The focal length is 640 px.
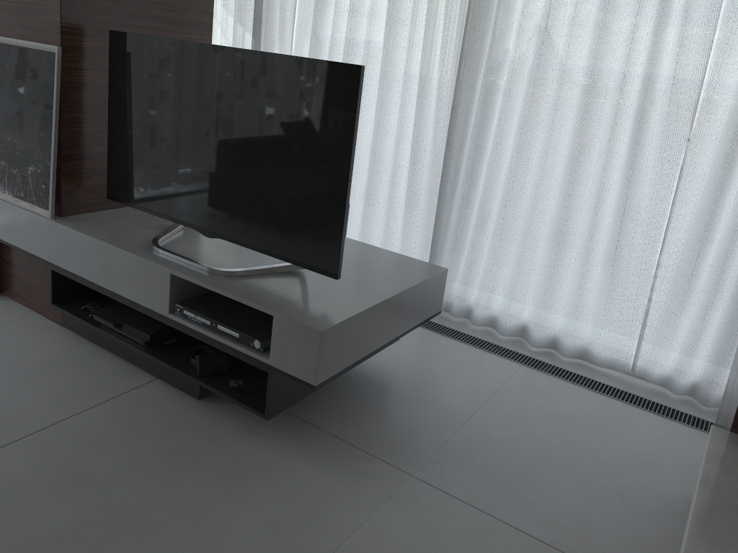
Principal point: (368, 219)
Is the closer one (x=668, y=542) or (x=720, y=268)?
(x=668, y=542)

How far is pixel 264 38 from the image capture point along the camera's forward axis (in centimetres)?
382

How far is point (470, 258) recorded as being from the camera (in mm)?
3301

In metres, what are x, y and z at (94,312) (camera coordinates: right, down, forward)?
(-1.14, 0.39, 2.65)

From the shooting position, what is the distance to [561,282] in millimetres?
3080

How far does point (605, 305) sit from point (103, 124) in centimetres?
239

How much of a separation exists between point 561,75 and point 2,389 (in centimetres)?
262

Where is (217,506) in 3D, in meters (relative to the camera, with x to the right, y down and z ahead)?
(-0.44, 0.84, 1.87)

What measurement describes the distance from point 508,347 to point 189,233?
64.3 inches

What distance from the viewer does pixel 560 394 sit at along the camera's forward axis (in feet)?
9.08

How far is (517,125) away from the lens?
3.09 meters

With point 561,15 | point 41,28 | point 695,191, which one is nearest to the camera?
point 41,28

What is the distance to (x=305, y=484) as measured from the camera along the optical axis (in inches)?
78.9

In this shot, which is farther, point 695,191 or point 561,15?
point 561,15

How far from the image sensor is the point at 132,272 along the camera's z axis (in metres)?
2.39

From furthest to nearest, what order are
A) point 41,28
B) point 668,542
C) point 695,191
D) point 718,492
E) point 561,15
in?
point 561,15, point 695,191, point 41,28, point 668,542, point 718,492

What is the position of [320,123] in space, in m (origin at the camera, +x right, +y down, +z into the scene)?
(-0.16, -0.31, 2.06)

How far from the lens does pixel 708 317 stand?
273cm

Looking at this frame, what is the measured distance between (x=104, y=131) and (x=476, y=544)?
2173 mm

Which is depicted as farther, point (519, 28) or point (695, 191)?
point (519, 28)

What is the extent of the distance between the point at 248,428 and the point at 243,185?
34.0 inches

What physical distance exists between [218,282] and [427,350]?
1220 mm

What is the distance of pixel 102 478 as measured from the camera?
192 centimetres
